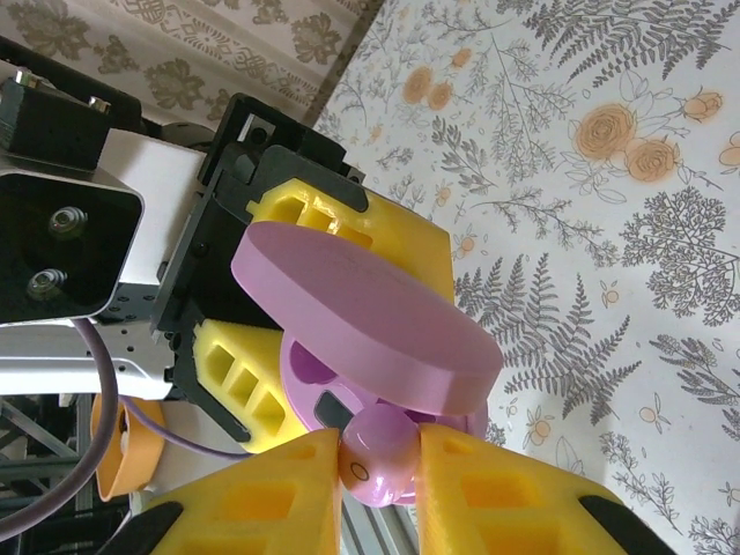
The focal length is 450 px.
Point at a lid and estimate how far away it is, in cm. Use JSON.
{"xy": [359, 312], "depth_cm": 7.6}
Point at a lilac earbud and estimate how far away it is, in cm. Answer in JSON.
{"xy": [382, 444], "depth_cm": 8.0}
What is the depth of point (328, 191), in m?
0.12
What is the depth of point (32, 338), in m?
0.35
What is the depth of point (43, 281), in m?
0.12
